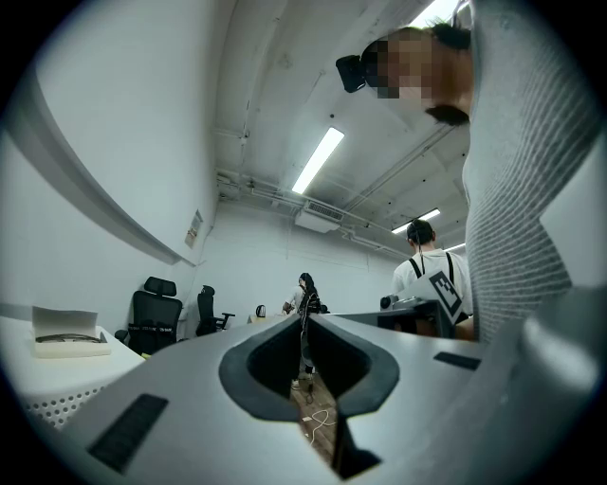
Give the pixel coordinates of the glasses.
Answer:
(64, 337)

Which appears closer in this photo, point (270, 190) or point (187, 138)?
point (187, 138)

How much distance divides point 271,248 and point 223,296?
4.758 feet

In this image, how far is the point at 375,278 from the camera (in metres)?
4.191

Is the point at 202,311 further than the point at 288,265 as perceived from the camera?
No

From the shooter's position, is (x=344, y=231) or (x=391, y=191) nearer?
(x=391, y=191)

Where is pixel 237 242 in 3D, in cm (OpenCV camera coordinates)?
(-145.2, 0.6, 297.1)

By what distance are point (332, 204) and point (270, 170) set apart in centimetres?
178.7

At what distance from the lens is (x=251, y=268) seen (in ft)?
9.591

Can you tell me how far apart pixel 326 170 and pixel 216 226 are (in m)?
2.641

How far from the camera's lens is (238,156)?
6.927ft

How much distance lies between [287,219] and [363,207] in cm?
210.8

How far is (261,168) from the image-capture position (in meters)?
2.561

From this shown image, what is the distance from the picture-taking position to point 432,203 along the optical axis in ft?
10.104

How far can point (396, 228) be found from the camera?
11.335ft

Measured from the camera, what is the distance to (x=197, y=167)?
61.29 inches

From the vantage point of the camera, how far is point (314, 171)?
2040 mm

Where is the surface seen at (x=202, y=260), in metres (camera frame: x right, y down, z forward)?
(-2.055, 0.372, 2.540)
